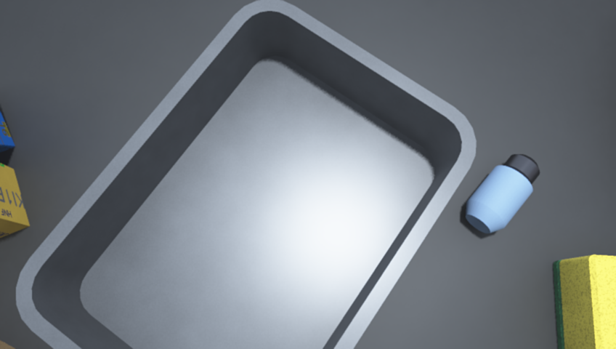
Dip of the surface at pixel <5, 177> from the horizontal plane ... 90 degrees
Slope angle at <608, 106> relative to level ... 0 degrees
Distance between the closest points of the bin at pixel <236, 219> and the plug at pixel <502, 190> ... 0.5 inches
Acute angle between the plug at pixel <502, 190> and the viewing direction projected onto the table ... 39 degrees
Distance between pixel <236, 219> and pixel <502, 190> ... 5.7 inches
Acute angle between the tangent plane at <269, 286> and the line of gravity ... 90 degrees
